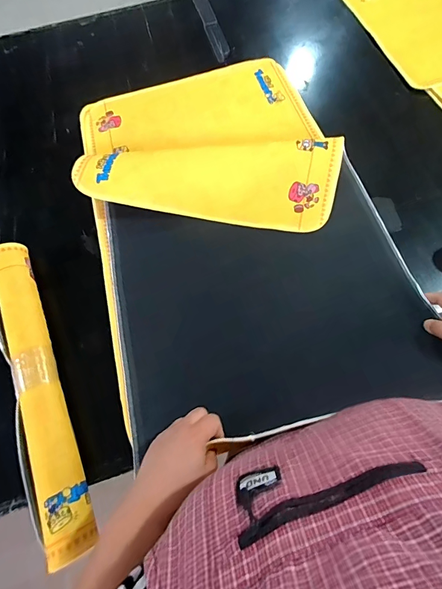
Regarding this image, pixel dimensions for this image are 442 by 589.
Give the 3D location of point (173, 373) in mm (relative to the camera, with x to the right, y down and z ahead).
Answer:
(-70, 120, 547)

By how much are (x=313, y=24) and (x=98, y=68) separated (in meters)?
0.633

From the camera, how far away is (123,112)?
775mm

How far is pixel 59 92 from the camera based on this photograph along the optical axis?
0.857 m

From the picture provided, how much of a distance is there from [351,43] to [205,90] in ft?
1.479

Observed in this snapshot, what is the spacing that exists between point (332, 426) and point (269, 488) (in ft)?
0.296

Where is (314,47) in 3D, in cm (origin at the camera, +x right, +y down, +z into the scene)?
(26.7, -70.3, 86.1)

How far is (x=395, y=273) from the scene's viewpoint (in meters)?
0.545

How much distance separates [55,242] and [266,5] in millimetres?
955

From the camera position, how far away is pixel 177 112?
76.1 centimetres

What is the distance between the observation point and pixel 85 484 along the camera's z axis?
52.4cm

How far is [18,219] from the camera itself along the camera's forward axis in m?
0.720

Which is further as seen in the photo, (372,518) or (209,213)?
(209,213)

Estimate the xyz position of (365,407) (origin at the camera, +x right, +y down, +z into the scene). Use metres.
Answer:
(0.142, 0.108, 0.331)

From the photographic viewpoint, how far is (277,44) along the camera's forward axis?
894 millimetres

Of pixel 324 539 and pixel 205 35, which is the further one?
pixel 205 35

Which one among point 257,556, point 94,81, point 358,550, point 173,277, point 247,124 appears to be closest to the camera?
point 358,550

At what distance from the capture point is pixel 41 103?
85.1cm

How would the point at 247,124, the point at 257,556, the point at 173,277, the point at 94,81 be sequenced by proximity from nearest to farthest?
the point at 257,556 < the point at 173,277 < the point at 247,124 < the point at 94,81

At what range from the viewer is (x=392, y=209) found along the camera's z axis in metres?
0.632

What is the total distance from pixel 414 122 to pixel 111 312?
778 millimetres

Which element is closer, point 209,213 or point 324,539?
point 324,539

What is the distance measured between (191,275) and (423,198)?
0.490 m
